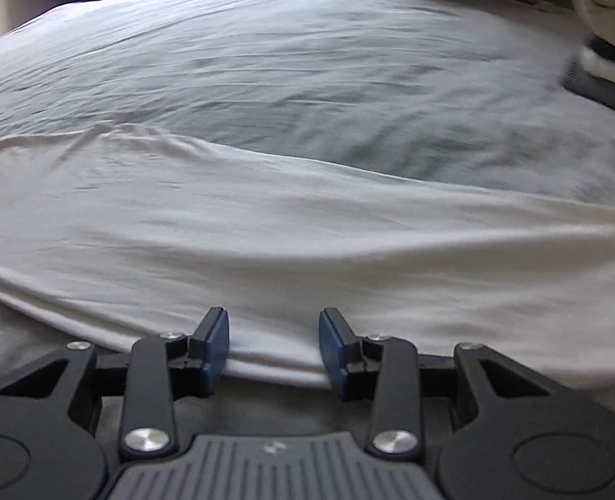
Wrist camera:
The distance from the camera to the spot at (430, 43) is 48 centimeters.
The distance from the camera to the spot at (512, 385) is 8 centimeters.
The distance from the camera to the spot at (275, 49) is 50 centimeters.
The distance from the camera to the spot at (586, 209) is 20 centimeters.
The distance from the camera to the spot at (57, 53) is 69 centimeters.
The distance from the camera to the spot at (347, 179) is 23 centimeters.
